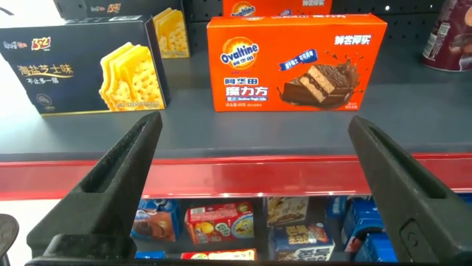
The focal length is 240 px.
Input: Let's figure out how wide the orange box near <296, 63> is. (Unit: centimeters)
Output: 10.2
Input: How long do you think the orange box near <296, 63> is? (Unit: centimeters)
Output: 17.2
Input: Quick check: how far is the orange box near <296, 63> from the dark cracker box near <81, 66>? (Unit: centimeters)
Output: 23.2
